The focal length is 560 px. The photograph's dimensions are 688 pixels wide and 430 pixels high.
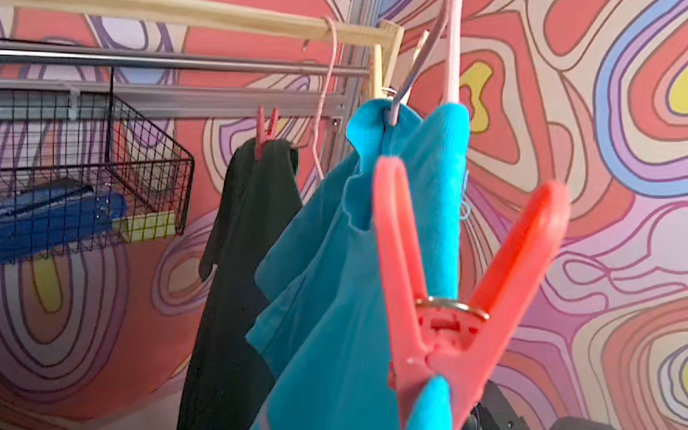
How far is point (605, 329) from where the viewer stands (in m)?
0.74

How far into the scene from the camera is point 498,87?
81.1 cm

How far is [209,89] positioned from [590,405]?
26.86 inches

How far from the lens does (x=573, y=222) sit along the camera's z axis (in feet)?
2.47

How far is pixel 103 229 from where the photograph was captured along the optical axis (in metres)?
0.59

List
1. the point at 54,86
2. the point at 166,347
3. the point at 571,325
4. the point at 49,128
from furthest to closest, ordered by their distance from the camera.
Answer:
the point at 166,347, the point at 571,325, the point at 49,128, the point at 54,86

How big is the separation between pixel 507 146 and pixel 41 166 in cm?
58.9

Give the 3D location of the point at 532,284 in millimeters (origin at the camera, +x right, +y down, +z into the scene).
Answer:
(32, 11, 89)

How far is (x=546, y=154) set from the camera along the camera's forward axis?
77.2 centimetres

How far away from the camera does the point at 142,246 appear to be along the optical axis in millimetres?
843

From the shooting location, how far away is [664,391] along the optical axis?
2.274ft

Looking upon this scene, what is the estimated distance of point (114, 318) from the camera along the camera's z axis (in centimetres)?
84.7

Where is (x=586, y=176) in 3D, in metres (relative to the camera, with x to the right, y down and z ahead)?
(0.335, -0.048, 0.736)

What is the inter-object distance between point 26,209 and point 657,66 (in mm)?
693

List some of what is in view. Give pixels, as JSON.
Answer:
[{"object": "red clothespin", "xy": [443, 318]}]

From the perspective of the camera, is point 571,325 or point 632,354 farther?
point 571,325

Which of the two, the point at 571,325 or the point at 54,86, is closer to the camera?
the point at 54,86

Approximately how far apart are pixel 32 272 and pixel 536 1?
2.371 feet
